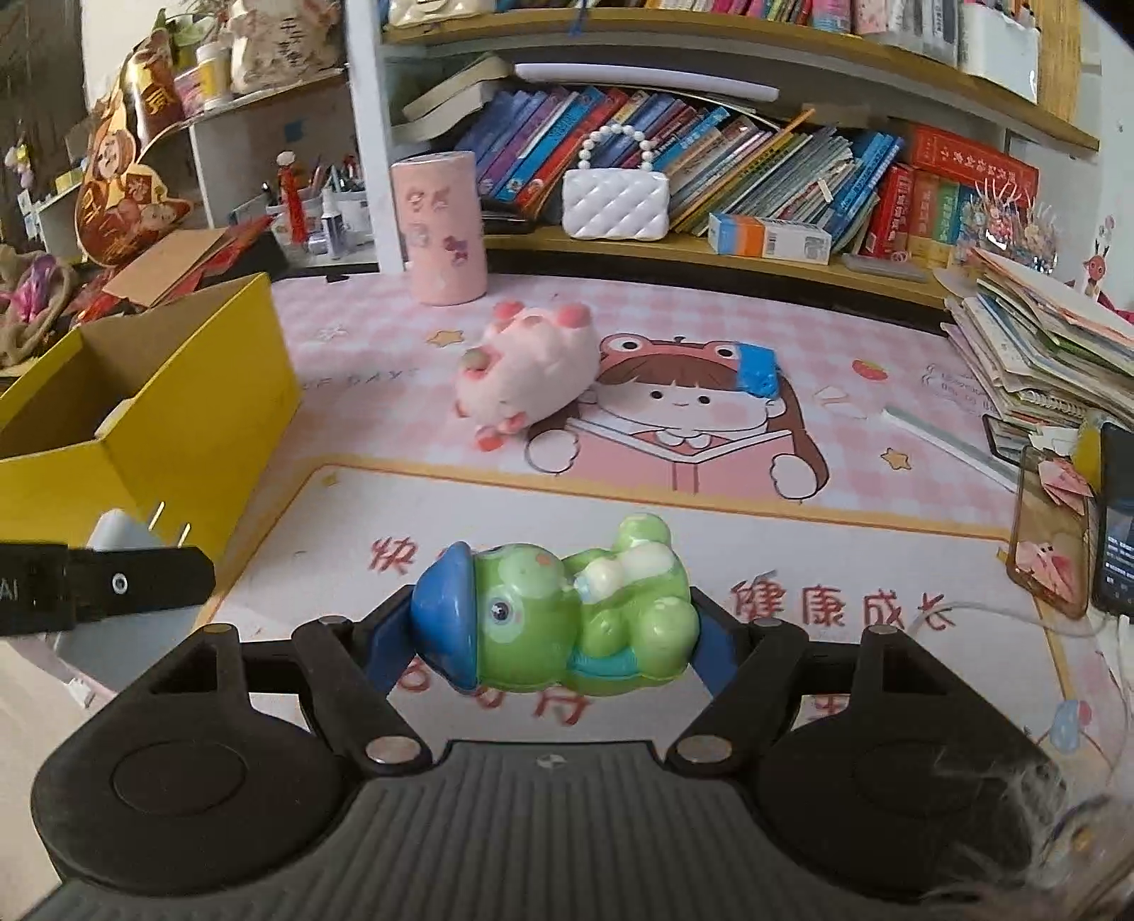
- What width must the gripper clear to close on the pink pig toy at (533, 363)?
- 10.7 cm.
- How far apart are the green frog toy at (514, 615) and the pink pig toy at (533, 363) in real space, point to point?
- 24.6 cm.
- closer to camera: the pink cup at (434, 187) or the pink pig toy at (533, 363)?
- The pink pig toy.
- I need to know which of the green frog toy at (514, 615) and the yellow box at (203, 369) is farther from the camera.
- The yellow box.
